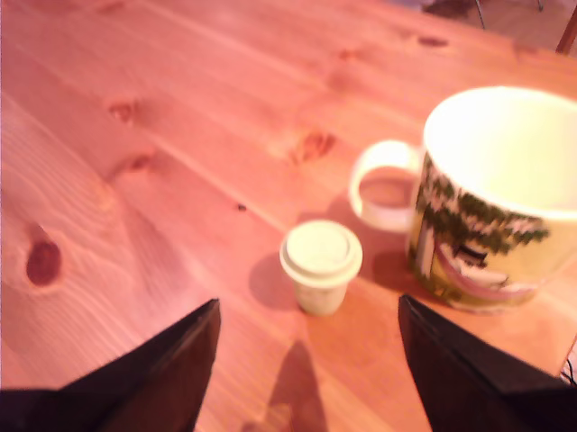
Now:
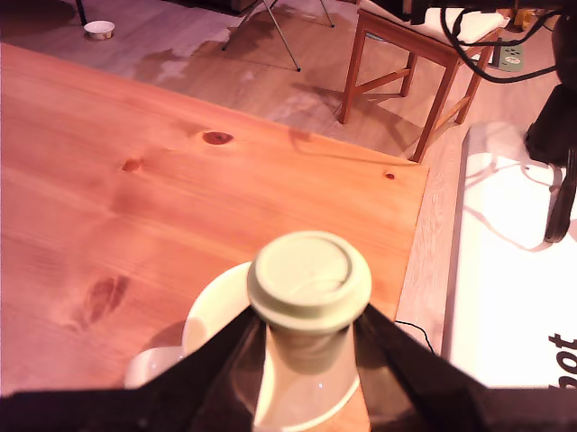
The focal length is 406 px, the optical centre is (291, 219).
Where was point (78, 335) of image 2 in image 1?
[291, 168]
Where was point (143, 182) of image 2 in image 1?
[357, 68]
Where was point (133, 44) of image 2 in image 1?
hidden
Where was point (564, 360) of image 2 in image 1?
out of view
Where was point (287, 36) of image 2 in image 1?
[484, 16]
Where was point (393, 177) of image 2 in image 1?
out of view
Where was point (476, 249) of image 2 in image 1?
out of view
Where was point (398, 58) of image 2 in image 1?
out of view
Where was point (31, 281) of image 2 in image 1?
[255, 124]
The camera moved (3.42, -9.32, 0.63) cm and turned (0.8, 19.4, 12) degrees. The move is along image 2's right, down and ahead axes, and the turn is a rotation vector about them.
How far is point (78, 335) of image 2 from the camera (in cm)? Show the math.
In image 1: (291, 168)
Lens distortion: small
Corrected for the turn = (291, 168) rotated by (-0.8, -19.4, -12) degrees = (138, 187)
Shift in y = 187 − 335 = -148 px
Pixels from centre = 187 − 219 = -32 px
Depth = (focal length × move down − pixels from centre × move ahead) / shift = (406 × (-9.32) − (-32) × 0.63) / (-148) = (-3783.92 − (-20.16)) / (-148) = -3763.76 / (-148) = 25.4 cm
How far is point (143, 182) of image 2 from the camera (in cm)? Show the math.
In image 1: (357, 68)
Lens distortion: small
Corrected for the turn = (357, 68) rotated by (-0.8, -19.4, -12) degrees = (186, 76)
Shift in y = 76 − 182 = -106 px
Pixels from centre = 76 − 219 = -143 px
Depth = (focal length × move down − pixels from centre × move ahead) / shift = (406 × (-9.32) − (-143) × 0.63) / (-106) = (-3783.92 − (-90.09)) / (-106) = -3693.83 / (-106) = 34.8 cm
